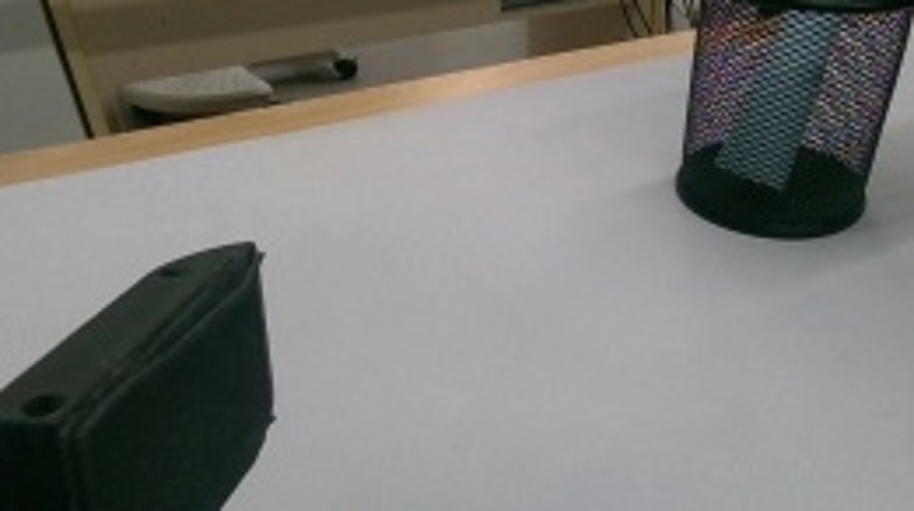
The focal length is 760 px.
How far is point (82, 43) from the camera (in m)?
1.240
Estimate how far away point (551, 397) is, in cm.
23.5
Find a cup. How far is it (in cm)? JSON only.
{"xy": [796, 57], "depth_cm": 27.8}
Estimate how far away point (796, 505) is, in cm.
19.9
